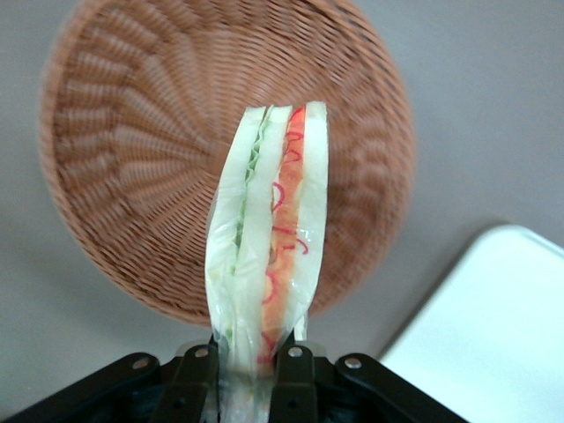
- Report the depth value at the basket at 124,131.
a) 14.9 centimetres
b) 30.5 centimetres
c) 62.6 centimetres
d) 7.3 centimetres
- b)
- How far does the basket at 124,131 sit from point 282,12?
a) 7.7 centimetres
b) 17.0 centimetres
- b)
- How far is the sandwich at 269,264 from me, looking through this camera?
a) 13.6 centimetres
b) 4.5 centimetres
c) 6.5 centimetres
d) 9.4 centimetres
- a)
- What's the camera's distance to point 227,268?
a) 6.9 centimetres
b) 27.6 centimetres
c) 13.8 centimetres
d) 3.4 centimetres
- c)
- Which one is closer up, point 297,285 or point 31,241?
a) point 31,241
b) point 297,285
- b)
